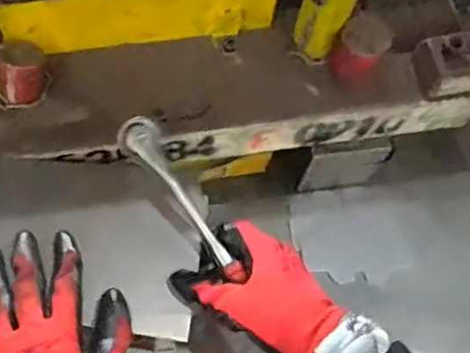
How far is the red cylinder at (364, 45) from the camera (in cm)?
49.1
